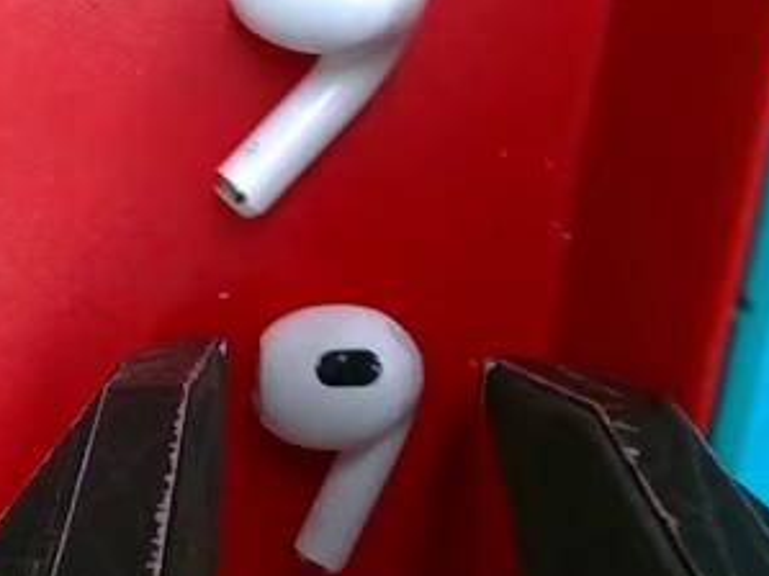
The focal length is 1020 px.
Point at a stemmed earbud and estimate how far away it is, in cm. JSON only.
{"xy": [338, 384], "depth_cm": 9.6}
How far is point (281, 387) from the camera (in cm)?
9.8
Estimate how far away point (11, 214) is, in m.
0.099
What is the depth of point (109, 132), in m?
0.098
